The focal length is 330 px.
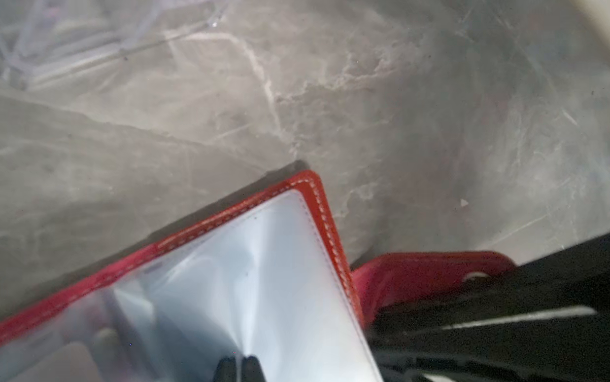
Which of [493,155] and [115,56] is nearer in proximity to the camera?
[115,56]

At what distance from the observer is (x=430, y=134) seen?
16.3 centimetres

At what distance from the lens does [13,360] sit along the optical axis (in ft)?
0.220

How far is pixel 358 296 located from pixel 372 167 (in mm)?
47

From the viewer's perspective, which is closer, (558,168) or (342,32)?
(342,32)

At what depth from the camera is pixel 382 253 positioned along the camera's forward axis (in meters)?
0.143

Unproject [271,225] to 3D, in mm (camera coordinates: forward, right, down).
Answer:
(107, -12, 11)

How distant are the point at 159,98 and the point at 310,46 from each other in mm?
60

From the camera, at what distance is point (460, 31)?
0.589 ft

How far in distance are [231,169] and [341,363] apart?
73mm

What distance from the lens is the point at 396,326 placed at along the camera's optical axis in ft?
0.386

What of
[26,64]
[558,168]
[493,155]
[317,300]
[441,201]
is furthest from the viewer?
[558,168]

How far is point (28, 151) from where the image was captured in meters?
0.070

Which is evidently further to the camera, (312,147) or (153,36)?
(312,147)

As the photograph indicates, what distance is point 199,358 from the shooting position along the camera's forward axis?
92 mm

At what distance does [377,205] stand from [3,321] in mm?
126

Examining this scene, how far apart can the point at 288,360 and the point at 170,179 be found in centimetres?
6.6

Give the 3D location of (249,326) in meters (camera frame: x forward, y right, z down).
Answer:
(0.101, -0.018, 0.039)

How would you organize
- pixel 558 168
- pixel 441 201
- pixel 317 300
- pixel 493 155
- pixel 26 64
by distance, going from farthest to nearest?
pixel 558 168 → pixel 493 155 → pixel 441 201 → pixel 317 300 → pixel 26 64

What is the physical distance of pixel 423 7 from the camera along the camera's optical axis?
0.163 m

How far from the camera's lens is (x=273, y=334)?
106 mm

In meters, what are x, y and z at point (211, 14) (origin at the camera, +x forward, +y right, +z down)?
(0.100, -0.030, -0.052)

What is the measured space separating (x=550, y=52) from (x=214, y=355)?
0.255 m
